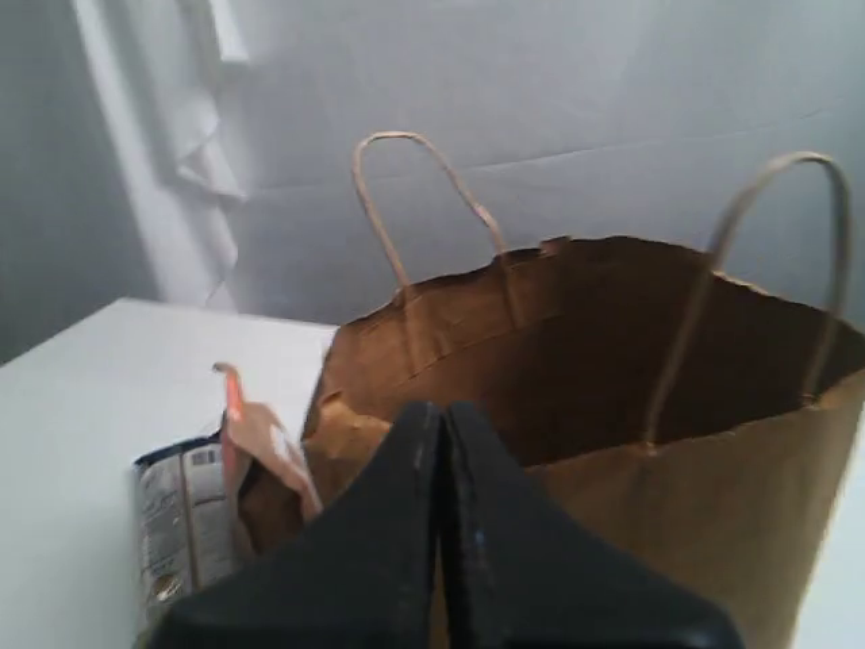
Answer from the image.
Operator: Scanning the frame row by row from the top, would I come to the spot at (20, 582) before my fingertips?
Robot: No.
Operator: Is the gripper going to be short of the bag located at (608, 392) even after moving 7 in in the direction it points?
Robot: Yes.
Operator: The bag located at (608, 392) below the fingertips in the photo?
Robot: No.
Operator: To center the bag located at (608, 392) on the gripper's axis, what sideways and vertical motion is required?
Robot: Move the gripper 4.5 in to the right and 5.2 in down.
